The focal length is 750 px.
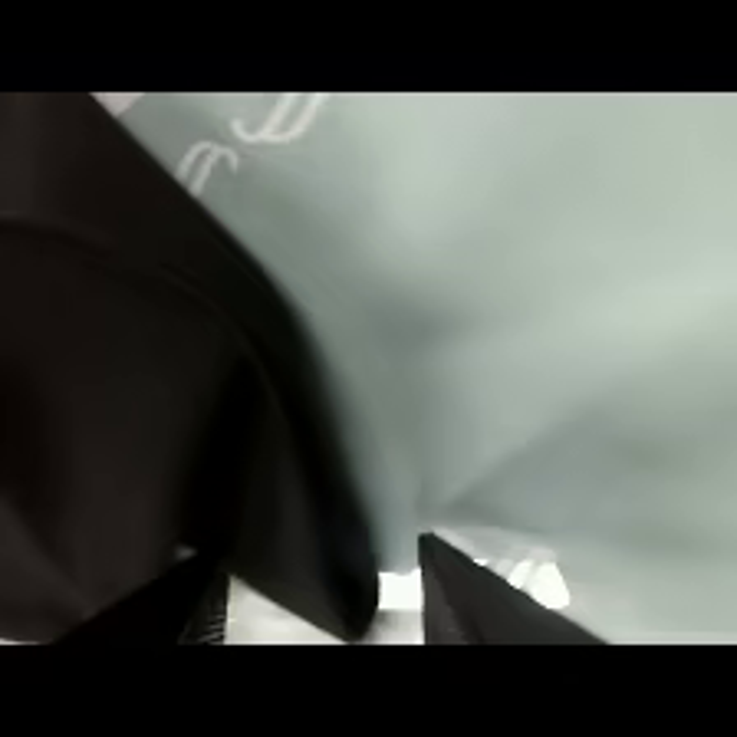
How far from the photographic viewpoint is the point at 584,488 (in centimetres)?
14.7

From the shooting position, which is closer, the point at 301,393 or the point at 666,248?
the point at 666,248

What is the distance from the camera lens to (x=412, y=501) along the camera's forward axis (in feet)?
0.577

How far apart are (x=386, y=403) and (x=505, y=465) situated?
0.029 metres

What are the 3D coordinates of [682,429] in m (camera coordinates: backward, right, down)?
(-0.129, 0.062, 0.003)

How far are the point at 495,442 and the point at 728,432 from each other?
4.3 cm

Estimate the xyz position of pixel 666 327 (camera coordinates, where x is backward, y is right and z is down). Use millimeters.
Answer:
(-123, 56, -13)

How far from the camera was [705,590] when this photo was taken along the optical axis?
0.466ft

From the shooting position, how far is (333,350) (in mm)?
167

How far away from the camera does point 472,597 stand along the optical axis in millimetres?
154

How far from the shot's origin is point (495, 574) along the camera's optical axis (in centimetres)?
16.7

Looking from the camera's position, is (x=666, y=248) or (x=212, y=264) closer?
(x=666, y=248)

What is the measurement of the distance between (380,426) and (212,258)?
5.4cm

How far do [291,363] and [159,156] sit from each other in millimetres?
55

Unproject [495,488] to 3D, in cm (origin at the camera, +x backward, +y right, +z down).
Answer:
(-16.0, 3.7, 1.7)

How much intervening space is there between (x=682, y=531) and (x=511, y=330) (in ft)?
0.159

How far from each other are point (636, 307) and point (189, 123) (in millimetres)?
98

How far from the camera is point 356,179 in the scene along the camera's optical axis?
5.62 inches

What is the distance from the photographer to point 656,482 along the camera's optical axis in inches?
5.39

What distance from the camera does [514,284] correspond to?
0.441 feet
